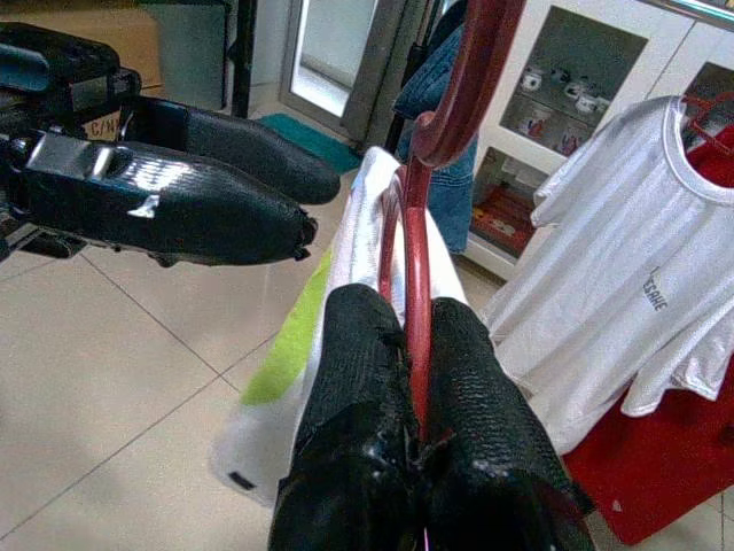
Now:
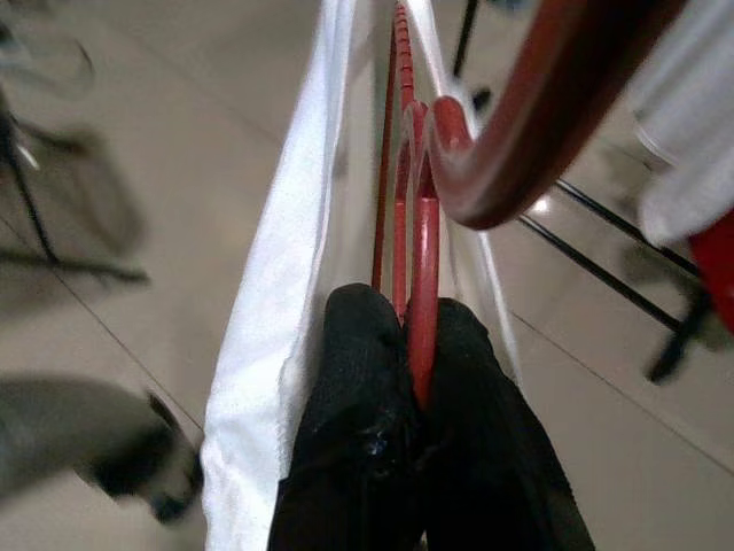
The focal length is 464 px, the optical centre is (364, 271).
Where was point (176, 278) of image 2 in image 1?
[21, 498]
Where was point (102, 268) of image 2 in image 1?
out of view
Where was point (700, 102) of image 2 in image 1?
[550, 345]
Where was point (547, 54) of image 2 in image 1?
on the gripper
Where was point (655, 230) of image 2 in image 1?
hidden
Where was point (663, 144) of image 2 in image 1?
[527, 374]
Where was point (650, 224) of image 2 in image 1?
hidden
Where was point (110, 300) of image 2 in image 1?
out of view
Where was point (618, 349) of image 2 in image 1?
out of view
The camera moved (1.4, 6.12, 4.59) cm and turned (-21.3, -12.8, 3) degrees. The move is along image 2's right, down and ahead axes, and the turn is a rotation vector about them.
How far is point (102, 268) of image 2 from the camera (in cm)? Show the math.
Match in image 1: out of view, so can't triangulate
Depth by eye: about 96.6 cm
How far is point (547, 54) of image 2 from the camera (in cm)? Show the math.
Match in image 1: it moves with the camera, so can't triangulate
Depth by eye: about 4.9 cm
